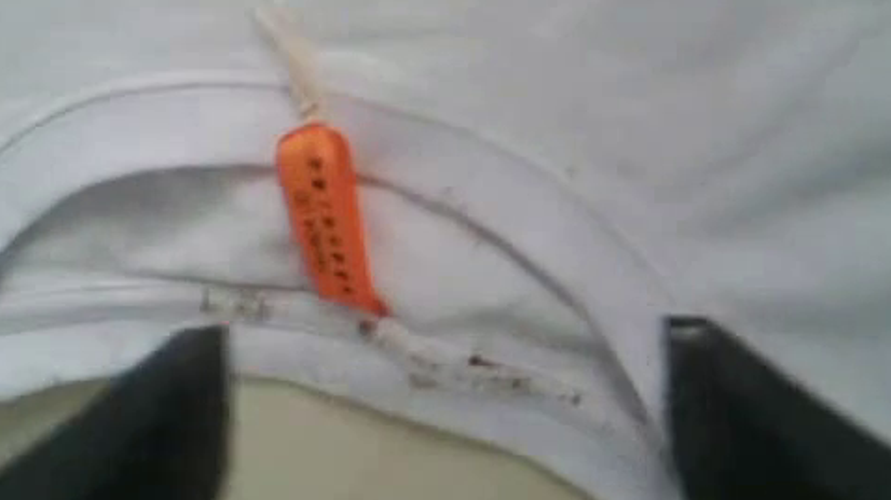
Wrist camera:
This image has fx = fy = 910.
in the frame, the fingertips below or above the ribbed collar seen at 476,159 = below
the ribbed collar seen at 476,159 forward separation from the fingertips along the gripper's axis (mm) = 89
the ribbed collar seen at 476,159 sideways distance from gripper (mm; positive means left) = -8
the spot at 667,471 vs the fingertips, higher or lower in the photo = lower
